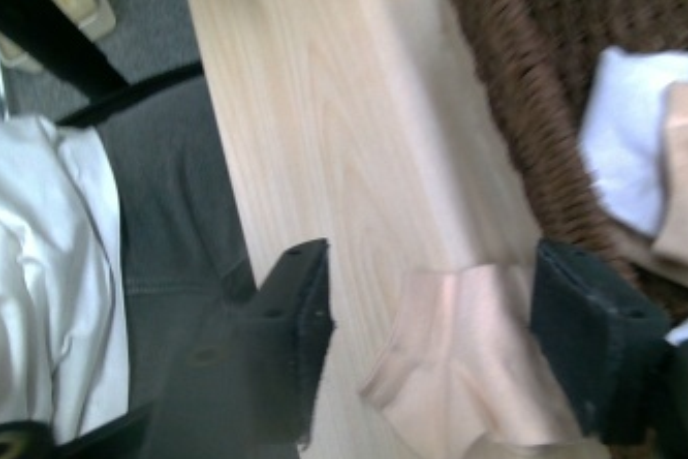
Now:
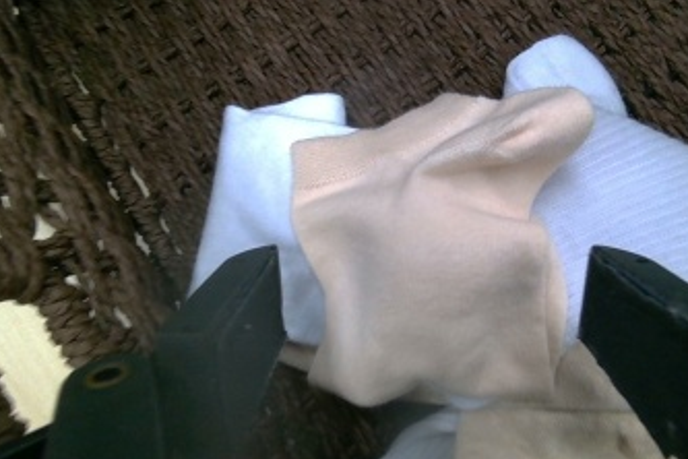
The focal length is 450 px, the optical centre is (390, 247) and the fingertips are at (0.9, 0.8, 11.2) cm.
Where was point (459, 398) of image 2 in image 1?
out of view
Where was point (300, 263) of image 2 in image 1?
[651, 170]
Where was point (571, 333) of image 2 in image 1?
out of view
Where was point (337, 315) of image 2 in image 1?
out of view
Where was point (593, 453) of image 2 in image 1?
out of view
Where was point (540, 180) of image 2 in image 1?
out of view
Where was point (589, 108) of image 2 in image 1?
out of view
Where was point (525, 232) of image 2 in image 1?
out of view
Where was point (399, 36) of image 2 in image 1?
out of view
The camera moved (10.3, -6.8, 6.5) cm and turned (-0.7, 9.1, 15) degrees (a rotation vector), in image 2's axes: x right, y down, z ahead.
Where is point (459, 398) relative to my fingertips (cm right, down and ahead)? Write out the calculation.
Match in image 1: out of view, so can't triangulate
Estimated depth ~ 14.2 cm
Right of the camera = (x - centre x) * depth / focal length = (459 - 390) * 14.2 / 450 = 2.2 cm
Down from the camera = (y - centre y) * depth / focal length = (398 - 247) * 14.2 / 450 = 4.8 cm
Offset = (right, down, depth) - fingertips = (2.2, 4.8, 14.2) - (0.9, 0.8, 11.2) = (1.3, 4.0, 3.0) cm
Between the fingers? no
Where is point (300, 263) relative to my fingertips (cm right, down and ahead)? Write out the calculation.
Match in image 1: (651, 170)
Lens distortion: small
Corrected for the turn = (651, 170) rotated by (0.7, -9.1, -15) degrees = (537, 118)
Shift in x = 537 - 300 = 237 px
Pixels from centre = 537 - 390 = 147 px
Depth = (focal length * move right - pixels from centre * move ahead) / shift = (450 * 10.3 - 147 * 6.5) / 237 = (4635 - 955.5) / 237 = 3679.5 / 237 = 15.5 cm
Right of the camera = (x - centre x) * depth / focal length = (300 - 390) * 15.5 / 450 = -3.1 cm
Down from the camera = (y - centre y) * depth / focal length = (263 - 247) * 15.5 / 450 = 0.6 cm
Offset = (right, down, depth) - fingertips = (-3.1, 0.6, 15.5) - (0.9, 0.8, 11.2) = (-4.0, -0.2, 4.3) cm
Between the fingers? no
